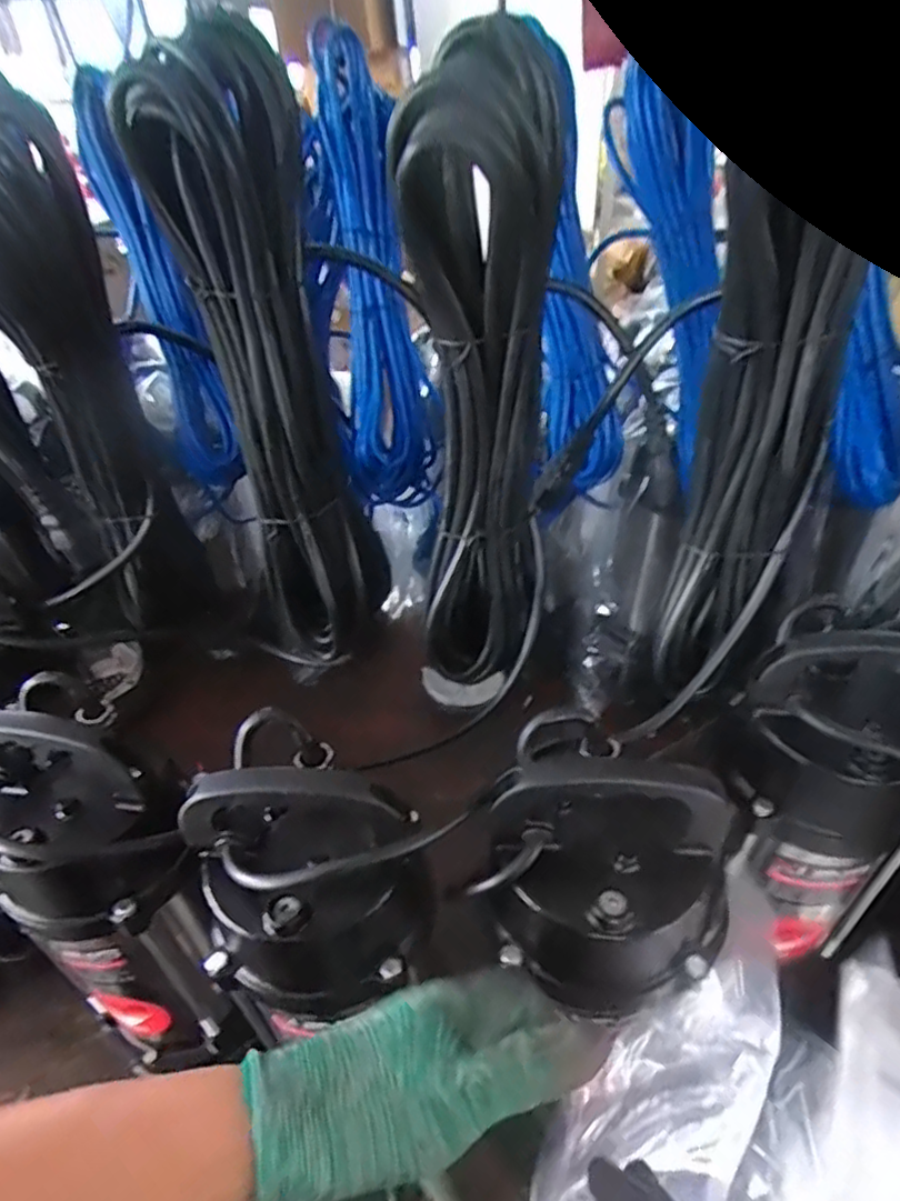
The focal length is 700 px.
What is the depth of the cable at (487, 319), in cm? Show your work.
Edge pixels: (474, 19), (474, 704)
True span: about 39.7 cm
Apparent span = 704 - 19 = 685 px
Depth = focal length * true span / apparent span = 700 * 39.7 / 685 = 40.6 cm
